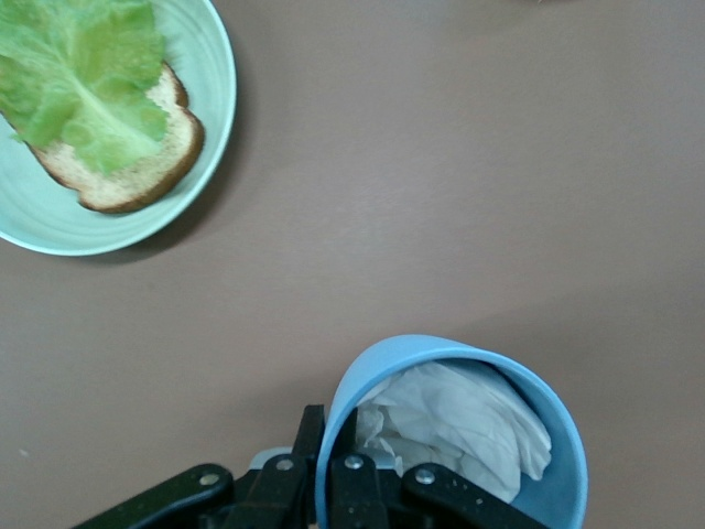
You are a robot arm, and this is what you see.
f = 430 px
The depth of the green plate near [209, 66] is 27.3 cm.
The depth of the spot at [247, 309] is 27.4 cm.
The depth of the spot at [183, 353] is 27.6 cm.
The depth of the spot at [657, 294] is 25.6 cm.
The depth of the spot at [42, 150] is 26.5 cm.
The depth of the spot at [608, 290] is 25.9 cm.
